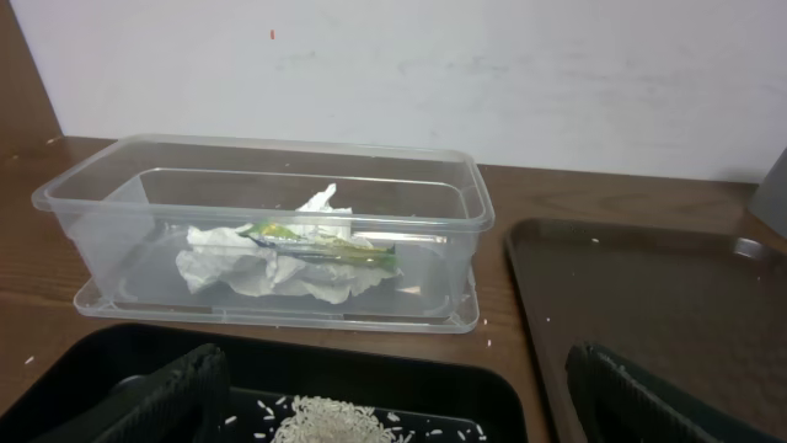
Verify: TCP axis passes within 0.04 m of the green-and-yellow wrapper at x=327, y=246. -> no
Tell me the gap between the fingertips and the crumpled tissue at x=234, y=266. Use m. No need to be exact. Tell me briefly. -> About 0.24 m from the crumpled tissue at x=234, y=266.
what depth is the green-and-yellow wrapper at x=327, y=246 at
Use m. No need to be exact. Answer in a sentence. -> I'd say 0.28 m.
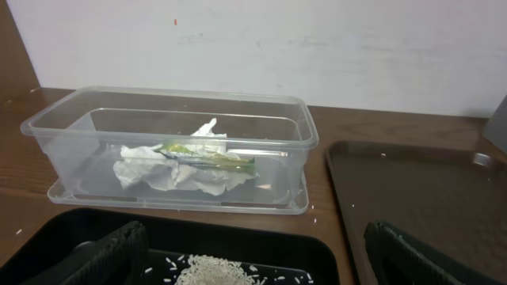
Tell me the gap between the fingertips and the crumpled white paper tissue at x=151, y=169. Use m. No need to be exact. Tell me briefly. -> About 0.23 m from the crumpled white paper tissue at x=151, y=169.
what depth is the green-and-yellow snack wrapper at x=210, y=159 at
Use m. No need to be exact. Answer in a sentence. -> I'd say 0.28 m.
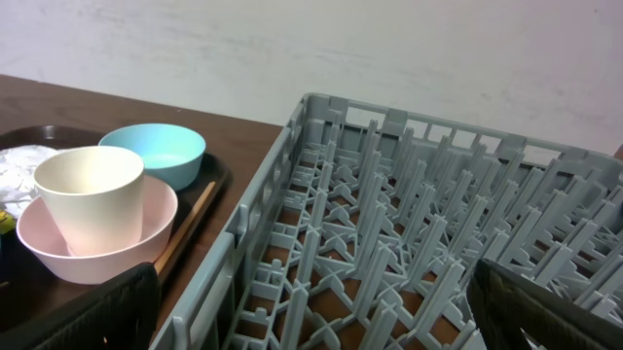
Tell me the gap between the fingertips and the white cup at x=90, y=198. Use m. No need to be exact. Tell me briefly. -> About 0.21 m from the white cup at x=90, y=198.
